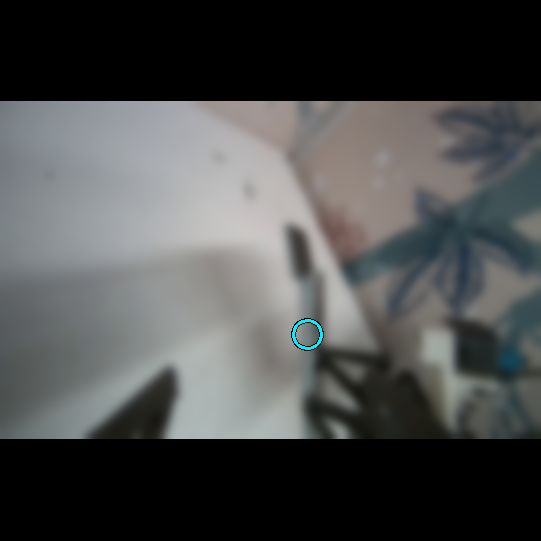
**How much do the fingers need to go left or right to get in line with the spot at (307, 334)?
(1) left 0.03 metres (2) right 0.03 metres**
2

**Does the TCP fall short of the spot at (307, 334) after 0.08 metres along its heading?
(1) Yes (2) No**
2

